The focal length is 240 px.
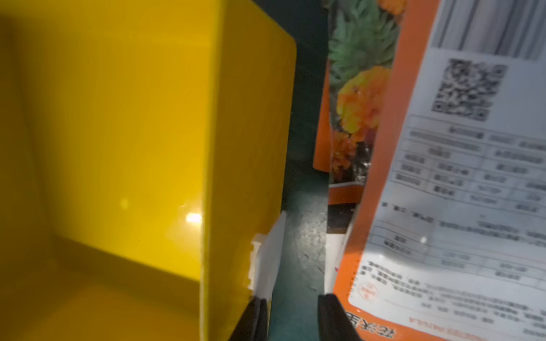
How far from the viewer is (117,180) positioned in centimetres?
16.6

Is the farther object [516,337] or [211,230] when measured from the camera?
[516,337]

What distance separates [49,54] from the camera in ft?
0.52

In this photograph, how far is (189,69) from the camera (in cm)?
13.0

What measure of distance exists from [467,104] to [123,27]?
0.15 metres

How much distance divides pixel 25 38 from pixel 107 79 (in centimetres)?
6.1

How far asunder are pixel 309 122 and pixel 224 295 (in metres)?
0.08

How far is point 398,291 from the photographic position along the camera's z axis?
0.11 meters

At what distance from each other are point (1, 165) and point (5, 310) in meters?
0.09

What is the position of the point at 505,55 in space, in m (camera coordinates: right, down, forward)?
(0.074, -0.034, 0.074)

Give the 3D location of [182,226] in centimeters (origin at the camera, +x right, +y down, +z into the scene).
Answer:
(-5.7, 3.4, 15.9)

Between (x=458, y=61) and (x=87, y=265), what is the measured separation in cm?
26.1

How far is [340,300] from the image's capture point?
12.4 cm

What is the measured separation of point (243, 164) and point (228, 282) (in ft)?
0.13

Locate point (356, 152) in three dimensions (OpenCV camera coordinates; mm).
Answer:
(37, -8, 106)

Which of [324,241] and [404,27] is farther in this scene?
[324,241]

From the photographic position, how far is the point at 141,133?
15.0 centimetres

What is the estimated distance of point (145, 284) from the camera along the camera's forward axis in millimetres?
184

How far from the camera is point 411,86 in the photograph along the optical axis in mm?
86

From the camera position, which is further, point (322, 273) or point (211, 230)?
point (322, 273)

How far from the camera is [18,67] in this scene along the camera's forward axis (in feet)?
0.55

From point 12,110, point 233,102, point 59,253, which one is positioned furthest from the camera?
point 59,253

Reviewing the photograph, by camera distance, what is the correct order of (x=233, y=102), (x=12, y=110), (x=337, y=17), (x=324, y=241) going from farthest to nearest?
(x=12, y=110) > (x=324, y=241) > (x=337, y=17) > (x=233, y=102)
